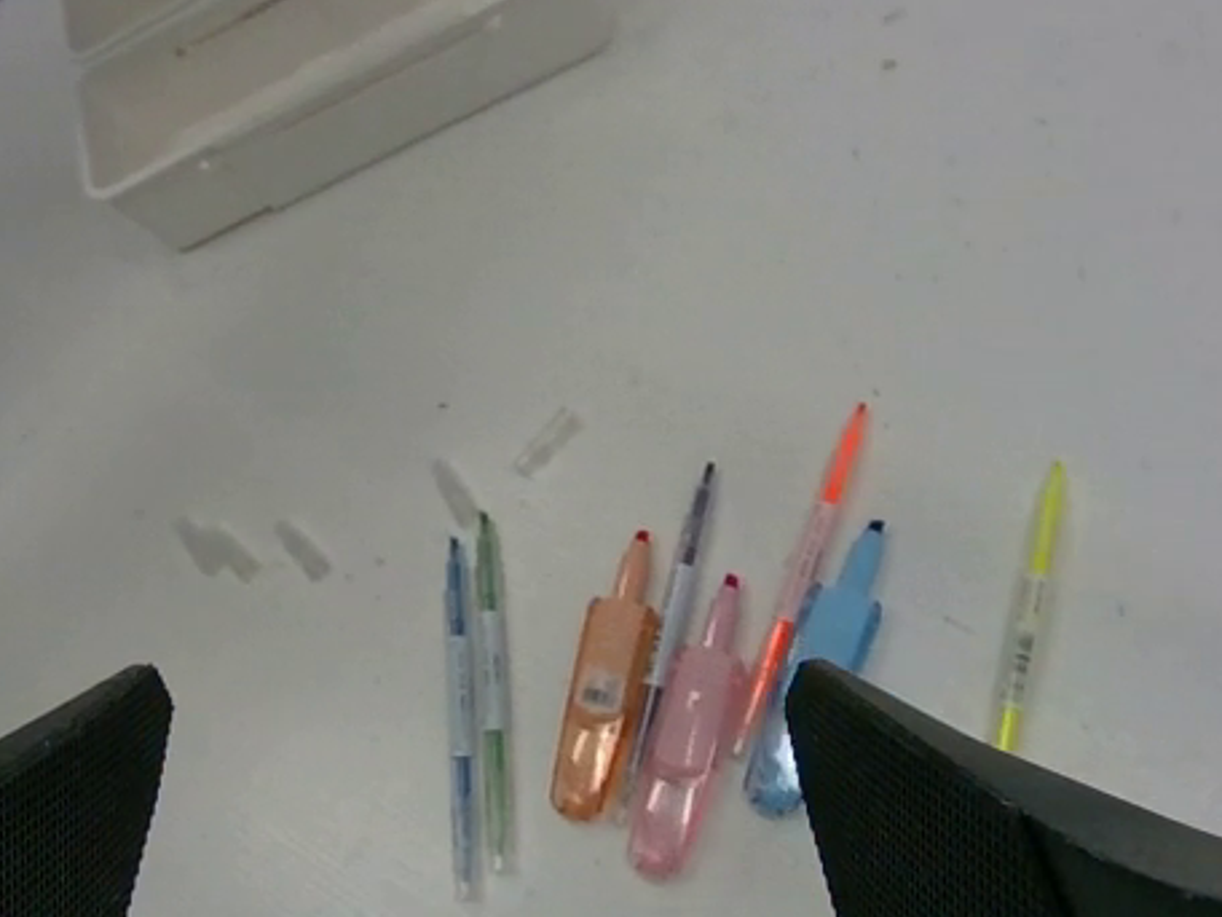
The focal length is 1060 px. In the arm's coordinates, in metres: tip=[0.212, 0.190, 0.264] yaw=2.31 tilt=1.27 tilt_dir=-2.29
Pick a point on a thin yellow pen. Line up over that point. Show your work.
Thin yellow pen: pixel (1046, 518)
Where the gripper would land: (726, 835)
Offset right in the image ≈ 0.121 m
Offset up in the image ≈ 0.103 m
Image right, in the arm's axes = (cos(yaw), sin(yaw)) = (cos(2.31), sin(2.31)) = (-0.674, 0.739)
Image up, in the arm's axes = (-sin(yaw), cos(yaw)) = (-0.739, -0.674)
Move = offset right × image right + offset up × image up = 0.121 × (-0.674, 0.739) + 0.103 × (-0.739, -0.674) = (-0.158, 0.020) m
Target = tip + move = (0.212, 0.190) + (-0.158, 0.020) = (0.054, 0.210) m
Distance to move = √((-0.158)² + 0.020²) = 0.159 m
Lined up to begin with (within 0.02 m)? 0.159 ≥ 0.02, so no
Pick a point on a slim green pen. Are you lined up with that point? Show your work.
Slim green pen: pixel (494, 639)
Where the gripper would land: (726, 835)
Offset right in the image ≈ -0.084 m
Offset up in the image ≈ 0.078 m
Image right, in the arm's axes = (cos(yaw), sin(yaw)) = (cos(2.31), sin(2.31)) = (-0.674, 0.739)
Image up, in the arm's axes = (-sin(yaw), cos(yaw)) = (-0.739, -0.674)
Move = offset right × image right + offset up × image up = -0.084 × (-0.674, 0.739) + 0.078 × (-0.739, -0.674) = (-0.001, -0.115) m
Target = tip + move = (0.212, 0.190) + (-0.001, -0.115) = (0.211, 0.075) m
Distance to move = √((-0.001)² + (-0.115)²) = 0.115 m
Lined up (within 0.02 m)? 0.115 ≥ 0.02, so no
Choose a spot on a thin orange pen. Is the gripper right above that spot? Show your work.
Thin orange pen: pixel (802, 567)
Where the gripper would land: (726, 835)
Offset right in the image ≈ 0.037 m
Offset up in the image ≈ 0.095 m
Image right, in the arm's axes = (cos(yaw), sin(yaw)) = (cos(2.31), sin(2.31)) = (-0.674, 0.739)
Image up, in the arm's axes = (-sin(yaw), cos(yaw)) = (-0.739, -0.674)
Move = offset right × image right + offset up × image up = 0.037 × (-0.674, 0.739) + 0.095 × (-0.739, -0.674) = (-0.095, -0.037) m
Target = tip + move = (0.212, 0.190) + (-0.095, -0.037) = (0.117, 0.153) m
Distance to move = √((-0.095)² + (-0.037)²) = 0.102 m
Lined up (within 0.02 m)? 0.102 ≥ 0.02, so no
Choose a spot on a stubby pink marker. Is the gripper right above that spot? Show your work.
Stubby pink marker: pixel (700, 709)
Where the gripper would land: (726, 835)
Offset right in the image ≈ -0.003 m
Offset up in the image ≈ 0.044 m
Image right, in the arm's axes = (cos(yaw), sin(yaw)) = (cos(2.31), sin(2.31)) = (-0.674, 0.739)
Image up, in the arm's axes = (-sin(yaw), cos(yaw)) = (-0.739, -0.674)
Move = offset right × image right + offset up × image up = -0.003 × (-0.674, 0.739) + 0.044 × (-0.739, -0.674) = (-0.030, -0.032) m
Target = tip + move = (0.212, 0.190) + (-0.030, -0.032) = (0.182, 0.158) m
Distance to move = √((-0.030)² + (-0.032)²) = 0.044 m
Lined up (within 0.02 m)? 0.044 ≥ 0.02, so no
